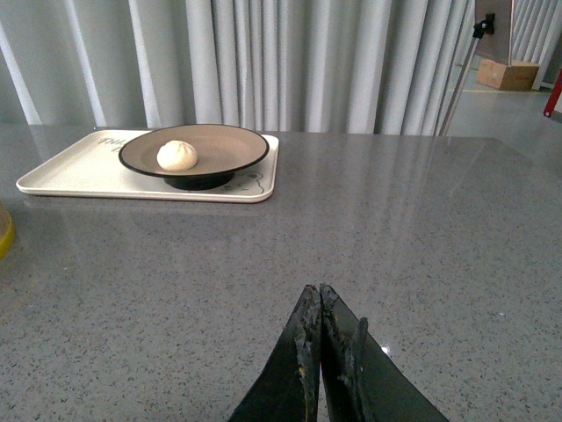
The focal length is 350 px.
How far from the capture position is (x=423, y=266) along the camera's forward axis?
38.4 cm

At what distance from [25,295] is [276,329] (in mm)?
244

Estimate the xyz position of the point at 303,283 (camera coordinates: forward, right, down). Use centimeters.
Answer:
(35.5, 2.2, 6.9)

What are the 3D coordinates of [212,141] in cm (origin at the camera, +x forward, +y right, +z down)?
(62.0, -12.3, -13.2)

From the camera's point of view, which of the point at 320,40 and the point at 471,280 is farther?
the point at 320,40

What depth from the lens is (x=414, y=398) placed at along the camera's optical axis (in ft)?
0.197

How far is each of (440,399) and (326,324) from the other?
22.8 centimetres

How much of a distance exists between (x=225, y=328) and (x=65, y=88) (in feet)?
2.518

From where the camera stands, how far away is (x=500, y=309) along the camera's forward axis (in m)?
0.329

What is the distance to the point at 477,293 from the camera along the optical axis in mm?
348

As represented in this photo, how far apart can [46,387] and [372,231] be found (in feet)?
1.181

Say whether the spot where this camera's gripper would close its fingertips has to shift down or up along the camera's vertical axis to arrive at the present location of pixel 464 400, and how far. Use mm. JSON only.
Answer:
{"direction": "down", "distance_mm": 112}

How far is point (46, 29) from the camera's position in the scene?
72.4cm

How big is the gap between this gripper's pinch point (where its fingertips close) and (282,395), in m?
0.042

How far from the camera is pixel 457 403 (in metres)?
0.249

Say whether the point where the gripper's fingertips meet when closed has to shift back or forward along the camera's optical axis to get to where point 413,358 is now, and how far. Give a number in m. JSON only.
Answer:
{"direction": "forward", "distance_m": 0.181}

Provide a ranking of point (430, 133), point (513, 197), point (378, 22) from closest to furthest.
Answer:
point (513, 197) < point (378, 22) < point (430, 133)

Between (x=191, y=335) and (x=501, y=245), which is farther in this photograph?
(x=501, y=245)

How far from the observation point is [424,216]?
47.8cm

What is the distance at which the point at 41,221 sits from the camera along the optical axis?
44.9 centimetres

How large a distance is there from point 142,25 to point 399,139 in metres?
0.572

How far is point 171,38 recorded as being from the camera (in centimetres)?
71.3

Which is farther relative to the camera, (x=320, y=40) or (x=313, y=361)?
(x=320, y=40)

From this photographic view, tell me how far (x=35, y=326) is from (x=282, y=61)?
2.026 ft

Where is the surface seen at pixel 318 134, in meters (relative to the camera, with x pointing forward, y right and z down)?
(0.794, 0.084, -0.184)

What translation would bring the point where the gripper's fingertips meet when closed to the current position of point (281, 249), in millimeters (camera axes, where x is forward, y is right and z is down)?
(305, -8, 17)

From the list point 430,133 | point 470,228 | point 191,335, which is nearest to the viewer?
point 191,335
